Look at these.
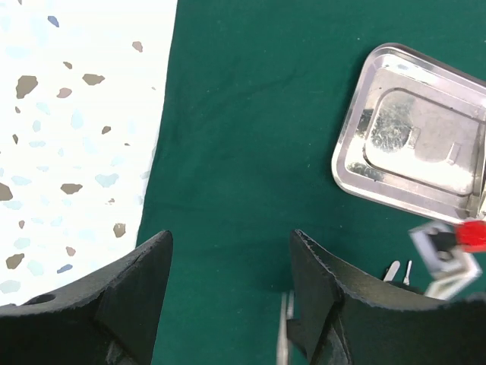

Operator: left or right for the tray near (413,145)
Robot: Right
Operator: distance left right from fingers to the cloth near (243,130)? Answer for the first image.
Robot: 0.5 centimetres right
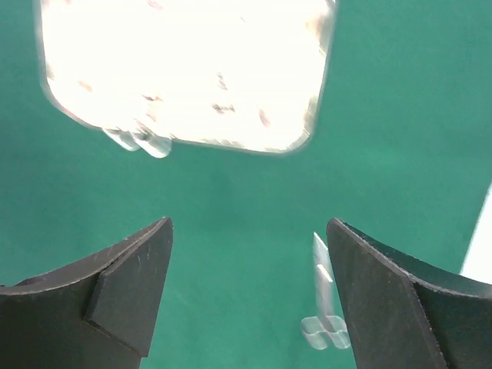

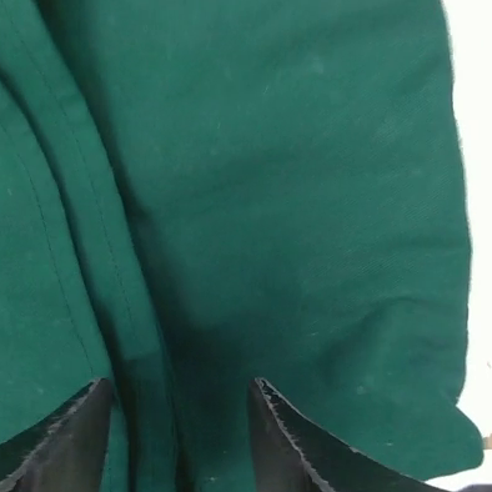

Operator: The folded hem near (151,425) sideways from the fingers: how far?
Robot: 0.9 centimetres left
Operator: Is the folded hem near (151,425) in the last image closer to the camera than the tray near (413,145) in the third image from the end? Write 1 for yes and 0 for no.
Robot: 1
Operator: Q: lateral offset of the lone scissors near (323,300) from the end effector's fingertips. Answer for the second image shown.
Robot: 8.1 centimetres right
